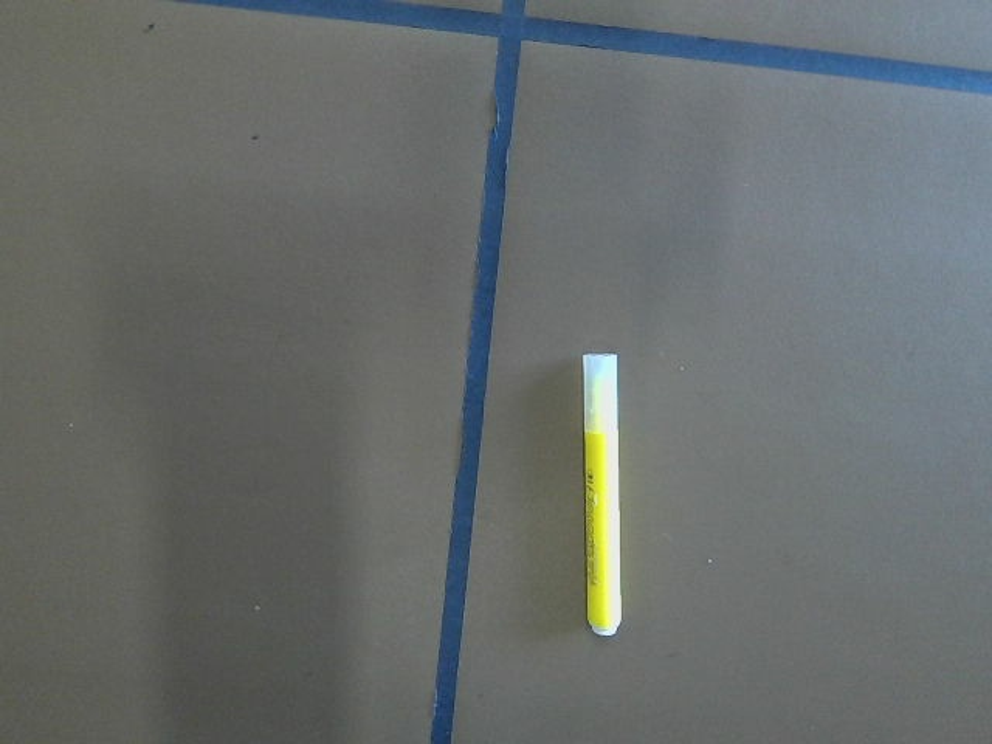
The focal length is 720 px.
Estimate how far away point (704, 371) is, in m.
0.340
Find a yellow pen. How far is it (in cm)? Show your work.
Pixel: (603, 493)
Edges: (599, 353), (604, 636)
Apparent size = √((604 - 599)² + (636 - 353)²) = 283 px
Real size ≈ 13.5 cm
Distance from the camera = focal length × real size / apparent size = 720 × 13.5 / 283 = 34.3 cm
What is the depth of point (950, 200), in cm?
33.6
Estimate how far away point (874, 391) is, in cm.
34.3
